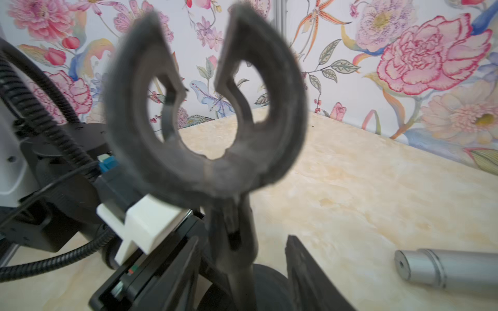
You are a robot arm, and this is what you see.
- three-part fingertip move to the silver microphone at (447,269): Right: 0.185 metres, down: 0.075 metres, forward: 0.035 metres.
